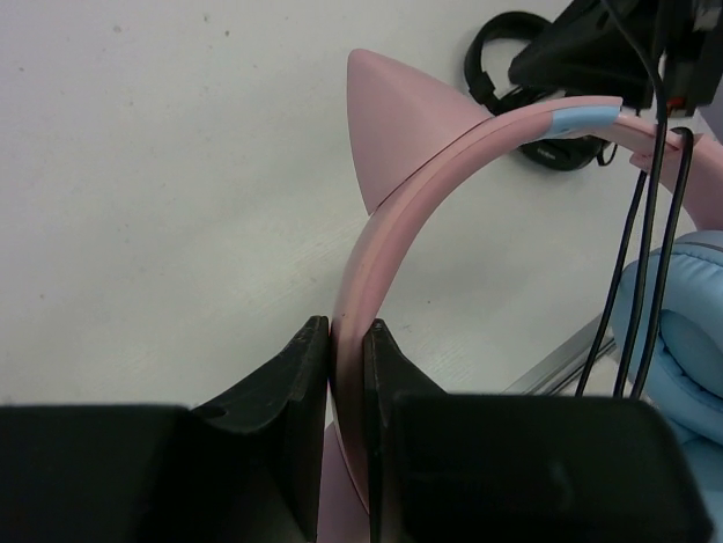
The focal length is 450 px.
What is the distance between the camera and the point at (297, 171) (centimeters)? 47.6
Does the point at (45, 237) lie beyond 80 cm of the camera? No
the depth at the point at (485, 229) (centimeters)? 51.4
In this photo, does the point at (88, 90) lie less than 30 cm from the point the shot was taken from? No
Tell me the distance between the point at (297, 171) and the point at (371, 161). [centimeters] 35.7
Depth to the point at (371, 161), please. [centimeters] 13.3
